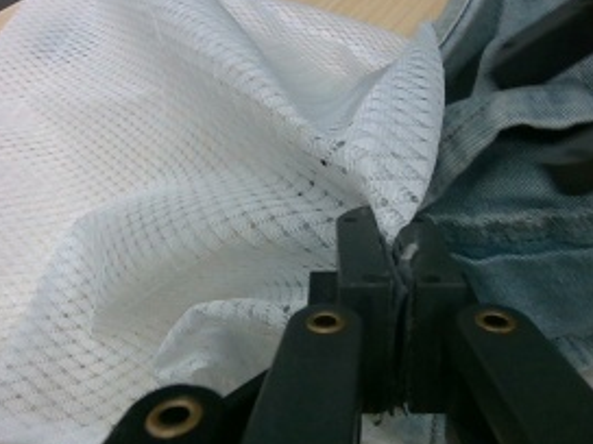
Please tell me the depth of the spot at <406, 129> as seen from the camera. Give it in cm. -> 14.1
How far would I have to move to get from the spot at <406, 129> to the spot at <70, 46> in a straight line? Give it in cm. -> 33.5
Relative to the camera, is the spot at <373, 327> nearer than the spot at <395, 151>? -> Yes
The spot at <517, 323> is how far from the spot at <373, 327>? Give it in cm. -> 2.3
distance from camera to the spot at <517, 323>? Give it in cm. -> 6.7
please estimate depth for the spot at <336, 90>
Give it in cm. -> 31.7
